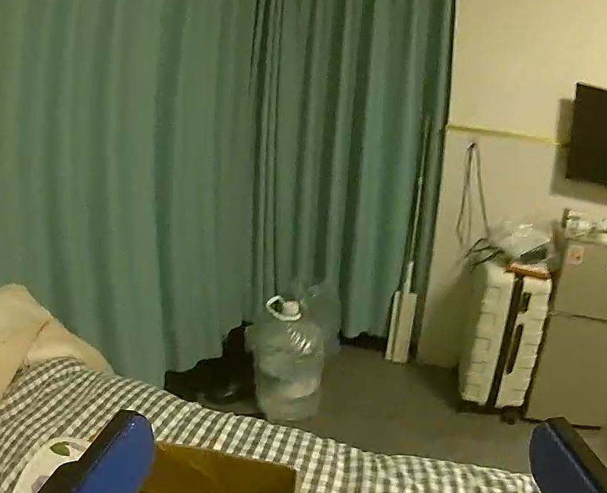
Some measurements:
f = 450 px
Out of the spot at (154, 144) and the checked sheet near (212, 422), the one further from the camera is the spot at (154, 144).
